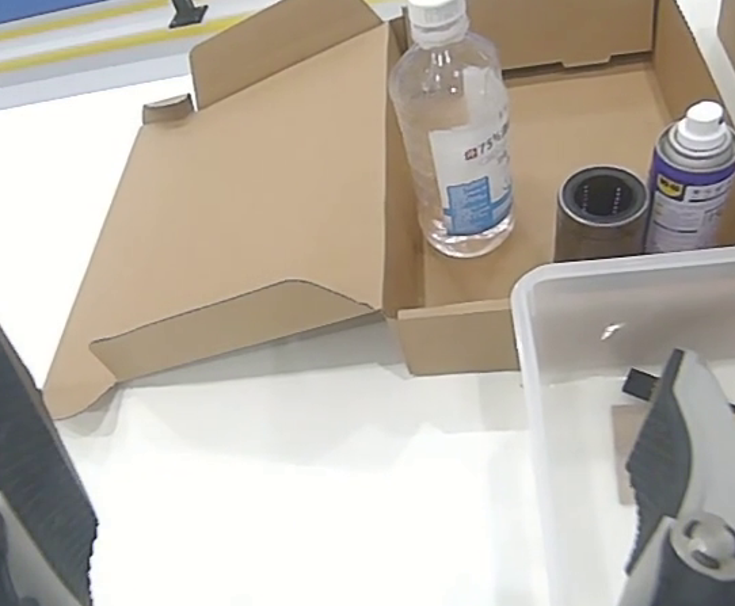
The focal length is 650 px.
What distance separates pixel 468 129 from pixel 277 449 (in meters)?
0.223

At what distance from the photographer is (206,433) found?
419 millimetres

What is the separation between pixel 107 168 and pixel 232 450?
1.138ft

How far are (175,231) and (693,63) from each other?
39.7 centimetres

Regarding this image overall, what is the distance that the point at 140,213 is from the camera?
21.56 inches

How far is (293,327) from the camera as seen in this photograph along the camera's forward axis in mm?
394

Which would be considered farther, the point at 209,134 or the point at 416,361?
the point at 209,134

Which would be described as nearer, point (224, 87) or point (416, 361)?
point (416, 361)

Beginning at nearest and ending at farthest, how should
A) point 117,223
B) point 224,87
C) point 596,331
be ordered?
point 596,331 → point 117,223 → point 224,87

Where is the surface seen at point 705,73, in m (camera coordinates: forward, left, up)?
(0.443, -0.227, 0.154)

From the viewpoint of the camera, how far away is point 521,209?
1.584 feet

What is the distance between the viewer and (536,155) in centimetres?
51.4

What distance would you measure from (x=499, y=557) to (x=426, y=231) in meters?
0.220

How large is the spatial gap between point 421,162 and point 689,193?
5.98 inches

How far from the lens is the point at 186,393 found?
1.444 feet

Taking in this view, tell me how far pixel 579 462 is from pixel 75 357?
349 mm

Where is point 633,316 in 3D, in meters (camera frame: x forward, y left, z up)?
(0.352, -0.142, -0.007)

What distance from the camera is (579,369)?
1.292 feet

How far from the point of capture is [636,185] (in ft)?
1.261

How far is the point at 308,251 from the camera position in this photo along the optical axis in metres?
0.422

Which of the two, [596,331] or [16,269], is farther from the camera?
[16,269]

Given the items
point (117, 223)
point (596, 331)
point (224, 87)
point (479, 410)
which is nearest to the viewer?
point (596, 331)

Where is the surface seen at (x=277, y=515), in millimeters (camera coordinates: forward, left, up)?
(375, 53, -125)
